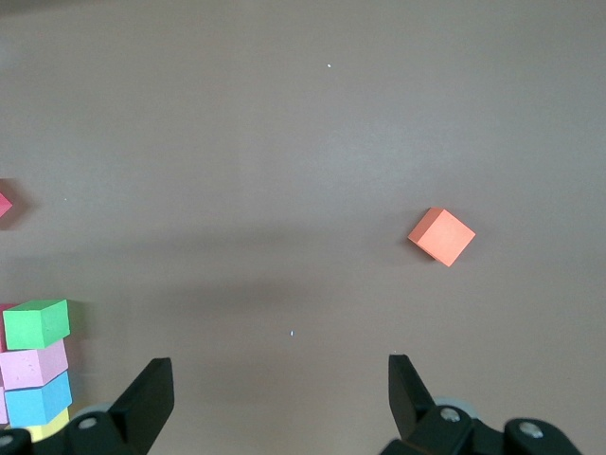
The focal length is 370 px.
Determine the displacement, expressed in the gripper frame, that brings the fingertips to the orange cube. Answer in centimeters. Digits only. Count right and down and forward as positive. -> +20.7, -0.9, +36.5
